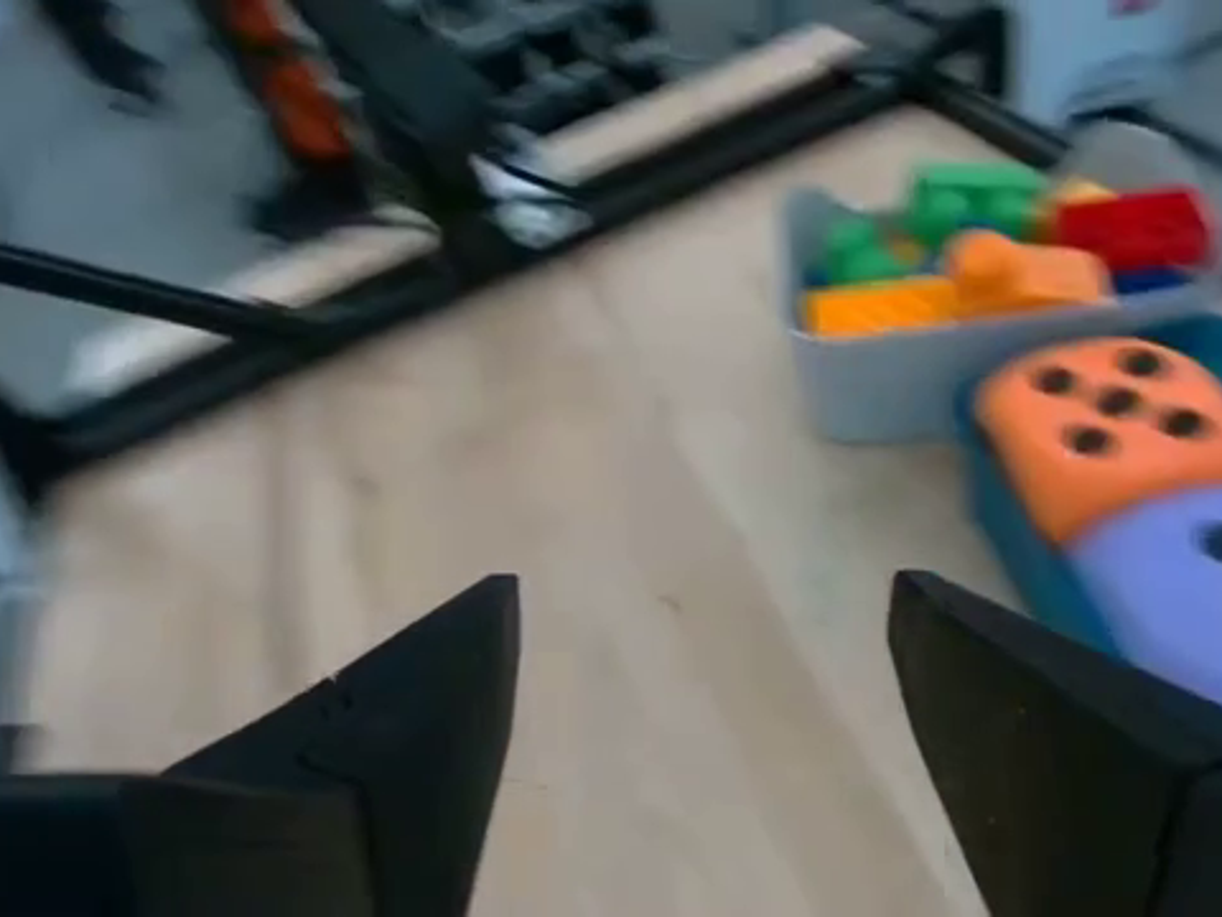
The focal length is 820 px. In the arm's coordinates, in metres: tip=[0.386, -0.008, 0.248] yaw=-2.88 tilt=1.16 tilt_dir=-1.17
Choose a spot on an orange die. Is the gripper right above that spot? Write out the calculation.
Orange die: at (1116, 436)
Going straight down, the gripper lands: below the picture
Gap right in the picture: about 0.132 m
Gap up in the picture: about 0.157 m
Picture right, in the arm's axes = (cos(yaw), sin(yaw)) = (cos(-2.88), sin(-2.88)) = (-0.966, -0.259)
Picture up, in the arm's axes = (-sin(yaw), cos(yaw)) = (0.259, -0.966)
Move = gap right * picture right + gap up * picture up = 0.132 * (-0.966, -0.259) + 0.157 * (0.259, -0.966) = (-0.087, -0.186) m
Target = tip + move = (0.386, -0.008) + (-0.087, -0.186) = (0.299, -0.194) m
Distance to move = sqrt((-0.087)^2 + (-0.186)^2) = 0.205 m
Lined up (within 0.02 m)? 0.205 >= 0.02, so no
